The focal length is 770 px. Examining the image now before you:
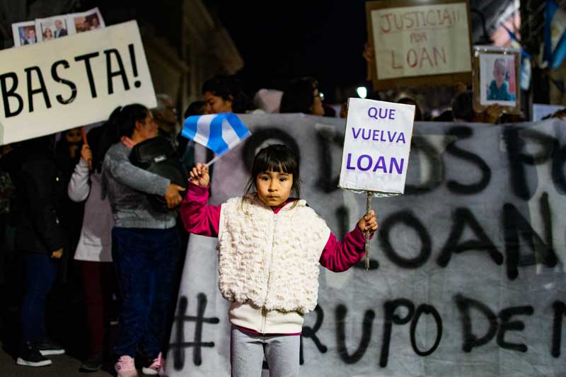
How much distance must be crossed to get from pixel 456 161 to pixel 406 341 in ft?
3.85

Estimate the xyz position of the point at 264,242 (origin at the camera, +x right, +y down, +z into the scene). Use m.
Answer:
(-0.08, 0.24, 3.41)

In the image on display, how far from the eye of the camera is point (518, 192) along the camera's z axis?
4805 mm

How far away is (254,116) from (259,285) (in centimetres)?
173

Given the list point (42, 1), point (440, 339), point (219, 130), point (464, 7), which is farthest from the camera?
point (42, 1)

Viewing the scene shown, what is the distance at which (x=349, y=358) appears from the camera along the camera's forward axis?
15.4 ft

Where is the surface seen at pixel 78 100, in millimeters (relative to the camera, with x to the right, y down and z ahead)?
(-1490, -641, 5594)

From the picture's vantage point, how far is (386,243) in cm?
480

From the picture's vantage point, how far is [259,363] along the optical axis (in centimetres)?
345

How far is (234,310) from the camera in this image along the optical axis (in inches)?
135

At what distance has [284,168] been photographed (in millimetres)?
3344

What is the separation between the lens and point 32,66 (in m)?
5.53

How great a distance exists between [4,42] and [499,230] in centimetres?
465

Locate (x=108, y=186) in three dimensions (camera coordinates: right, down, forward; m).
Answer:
(-1.12, -0.01, 4.94)

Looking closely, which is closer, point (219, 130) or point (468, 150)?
point (219, 130)

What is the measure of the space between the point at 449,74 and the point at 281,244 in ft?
10.9

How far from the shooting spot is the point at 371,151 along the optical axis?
3.40m

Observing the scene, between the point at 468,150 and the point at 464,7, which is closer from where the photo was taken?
the point at 468,150

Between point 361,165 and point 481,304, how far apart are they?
180 centimetres

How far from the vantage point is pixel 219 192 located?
482 centimetres

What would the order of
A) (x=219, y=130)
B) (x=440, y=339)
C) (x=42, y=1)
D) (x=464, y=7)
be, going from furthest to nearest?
(x=42, y=1), (x=464, y=7), (x=440, y=339), (x=219, y=130)

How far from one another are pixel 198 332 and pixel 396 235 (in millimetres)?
1365

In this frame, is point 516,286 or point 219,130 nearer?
point 219,130
